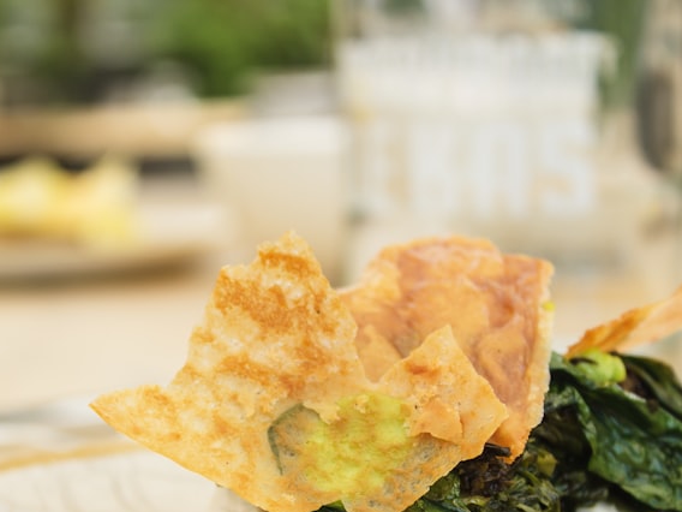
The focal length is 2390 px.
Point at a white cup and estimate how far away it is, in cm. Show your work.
Pixel: (279, 180)
Endpoints: (210, 125), (342, 234)
Size in the image = sqrt((342 - 210)^2 + (234 - 125)^2) = 171 px
Real size ≈ 9.7 cm
Distance = focal length * real size / size in the image = 2390 * 9.7 / 171 = 135.6 cm
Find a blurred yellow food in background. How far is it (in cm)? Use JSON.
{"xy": [59, 203], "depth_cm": 143.4}
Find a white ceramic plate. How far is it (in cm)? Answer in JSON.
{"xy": [17, 255], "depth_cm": 139.0}
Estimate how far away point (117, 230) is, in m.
1.444
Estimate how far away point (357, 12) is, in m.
1.150
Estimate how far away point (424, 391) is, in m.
0.754
